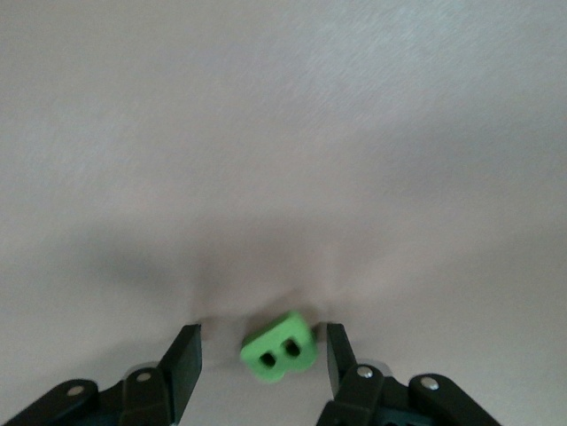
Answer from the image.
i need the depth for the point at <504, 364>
In this image, the depth of the point at <504, 364> is roughly 162mm.
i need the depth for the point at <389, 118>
In this image, the depth of the point at <389, 118> is roughly 143mm.
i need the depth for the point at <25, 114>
In this image, the depth of the point at <25, 114> is roughly 142mm.
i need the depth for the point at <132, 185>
In this image, the depth of the point at <132, 185> is roughly 147mm.
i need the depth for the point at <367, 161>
In this image, the depth of the point at <367, 161> is roughly 146mm.
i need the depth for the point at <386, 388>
In this image, the depth of the point at <386, 388> is roughly 109mm.
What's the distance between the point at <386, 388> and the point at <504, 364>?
As the crow flies, the point at <386, 388> to the point at <504, 364> is 91mm.
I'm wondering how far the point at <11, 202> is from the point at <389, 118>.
The vector from the point at <389, 118> to the point at <11, 202> has a length of 167mm.
